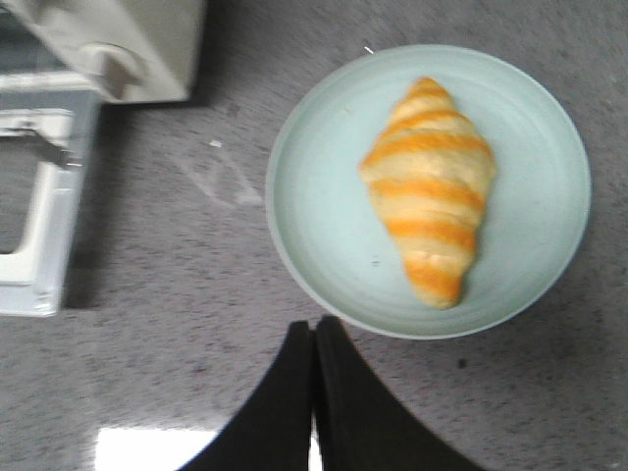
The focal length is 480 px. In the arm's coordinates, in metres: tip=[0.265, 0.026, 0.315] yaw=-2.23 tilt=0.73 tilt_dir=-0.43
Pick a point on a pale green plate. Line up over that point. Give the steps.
Pale green plate: pixel (335, 245)
Going straight down, the gripper lands at: (383, 380)
Gap right in the picture ≈ -0.026 m
Gap up in the picture ≈ 0.090 m
Picture right, in the arm's axes = (cos(yaw), sin(yaw)) = (cos(-2.23), sin(-2.23)) = (-0.612, -0.790)
Picture up, in the arm's axes = (-sin(yaw), cos(yaw)) = (0.790, -0.612)
Move = gap right × picture right + gap up × picture up = -0.026 × (-0.612, -0.790) + 0.090 × (0.790, -0.612) = (0.087, -0.035) m
Goal = tip + move = (0.265, 0.026) + (0.087, -0.035) = (0.352, -0.009) m
Length of the move = √(0.087² + (-0.035)²) = 0.094 m
Lined up already (within 0.02 m)? 0.094 ≥ 0.02, so no
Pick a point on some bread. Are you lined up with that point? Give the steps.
Bread: pixel (428, 167)
Going straight down, the gripper lands at: (383, 380)
Gap right in the picture ≈ 0.040 m
Gap up in the picture ≈ 0.120 m
Picture right, in the arm's axes = (cos(yaw), sin(yaw)) = (cos(-2.23), sin(-2.23)) = (-0.612, -0.790)
Picture up, in the arm's axes = (-sin(yaw), cos(yaw)) = (0.790, -0.612)
Move = gap right × picture right + gap up × picture up = 0.040 × (-0.612, -0.790) + 0.120 × (0.790, -0.612) = (0.070, -0.105) m
Goal = tip + move = (0.265, 0.026) + (0.070, -0.105) = (0.335, -0.079) m
Length of the move = √(0.070² + (-0.105)²) = 0.126 m
Lined up (within 0.02 m)? 0.126 ≥ 0.02, so no
